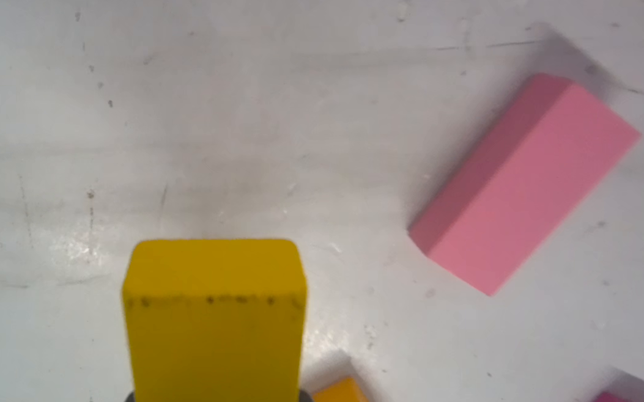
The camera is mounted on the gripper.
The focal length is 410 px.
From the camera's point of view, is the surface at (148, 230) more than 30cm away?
no
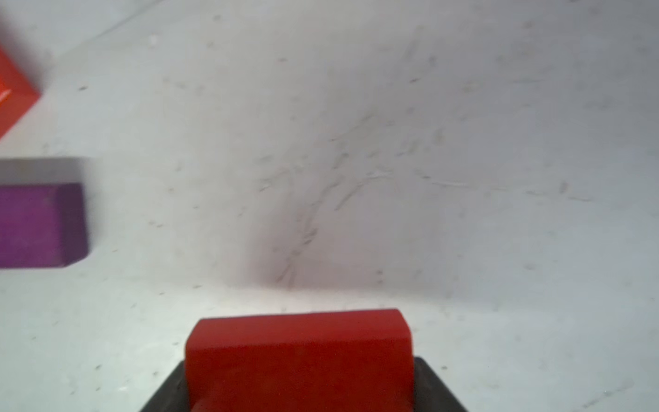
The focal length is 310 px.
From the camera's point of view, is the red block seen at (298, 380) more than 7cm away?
yes
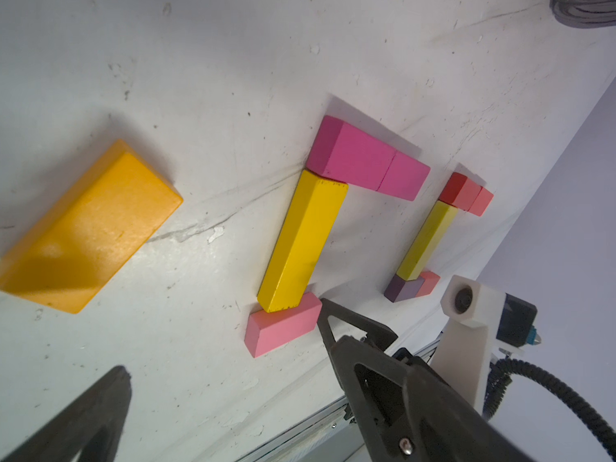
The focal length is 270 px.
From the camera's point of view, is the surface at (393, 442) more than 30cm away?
no
